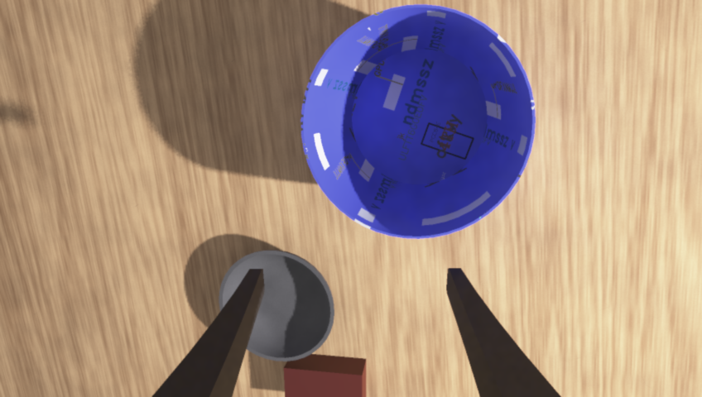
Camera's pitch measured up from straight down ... 16°
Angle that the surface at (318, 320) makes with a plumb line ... 49°
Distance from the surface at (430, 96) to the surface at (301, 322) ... 206mm
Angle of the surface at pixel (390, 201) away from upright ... 13°
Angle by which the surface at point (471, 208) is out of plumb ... 3°
